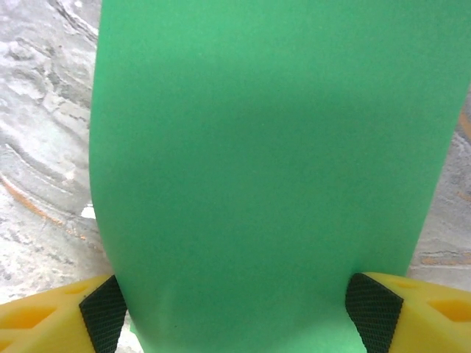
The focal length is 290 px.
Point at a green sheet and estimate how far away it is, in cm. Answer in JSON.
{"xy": [270, 135], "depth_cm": 8.1}
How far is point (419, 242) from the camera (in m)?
0.086
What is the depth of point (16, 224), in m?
0.093
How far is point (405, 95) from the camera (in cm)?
7.6
